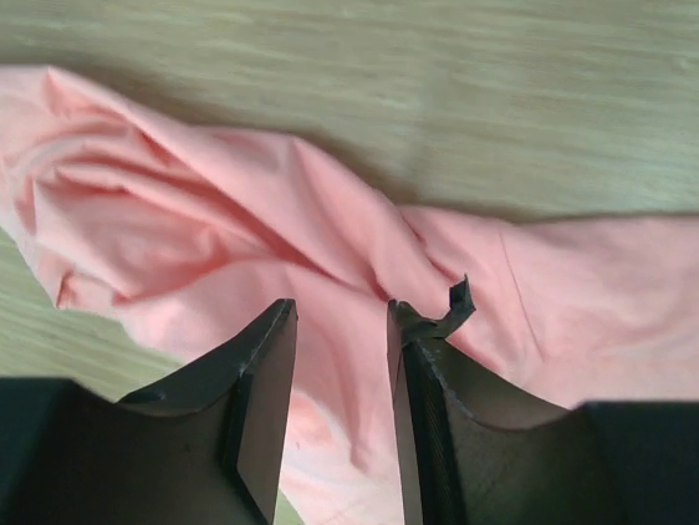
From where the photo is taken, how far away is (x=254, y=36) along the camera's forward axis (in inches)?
10.25

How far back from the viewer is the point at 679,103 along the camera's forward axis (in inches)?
8.34

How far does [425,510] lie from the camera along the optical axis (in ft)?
0.25

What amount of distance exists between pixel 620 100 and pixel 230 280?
0.21m

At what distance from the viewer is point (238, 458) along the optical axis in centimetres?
7.2

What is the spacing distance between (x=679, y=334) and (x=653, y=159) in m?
0.09

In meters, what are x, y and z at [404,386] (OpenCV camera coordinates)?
(0.012, 0.026, 0.104)

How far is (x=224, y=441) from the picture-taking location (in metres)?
0.07

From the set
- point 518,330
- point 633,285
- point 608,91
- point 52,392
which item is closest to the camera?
point 52,392

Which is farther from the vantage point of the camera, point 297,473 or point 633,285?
point 297,473

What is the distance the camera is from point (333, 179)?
0.843ft

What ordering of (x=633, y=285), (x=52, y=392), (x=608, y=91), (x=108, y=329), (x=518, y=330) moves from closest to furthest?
1. (x=52, y=392)
2. (x=608, y=91)
3. (x=633, y=285)
4. (x=518, y=330)
5. (x=108, y=329)

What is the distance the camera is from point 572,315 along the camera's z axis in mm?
257

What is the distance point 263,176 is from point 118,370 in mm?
227

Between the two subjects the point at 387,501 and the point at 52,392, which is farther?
the point at 387,501

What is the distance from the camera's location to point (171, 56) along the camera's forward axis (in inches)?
11.01

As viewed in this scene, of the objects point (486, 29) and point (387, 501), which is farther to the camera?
point (387, 501)

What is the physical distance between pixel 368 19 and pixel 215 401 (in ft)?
0.73

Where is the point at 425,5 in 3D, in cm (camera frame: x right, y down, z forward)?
(3.7, -12.4, 23.0)

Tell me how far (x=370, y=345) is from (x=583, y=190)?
5.37 inches

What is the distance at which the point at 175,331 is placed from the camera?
254 millimetres

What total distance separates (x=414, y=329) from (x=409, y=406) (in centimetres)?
2.6

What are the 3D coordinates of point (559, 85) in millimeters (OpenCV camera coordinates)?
(98, -83, 224)
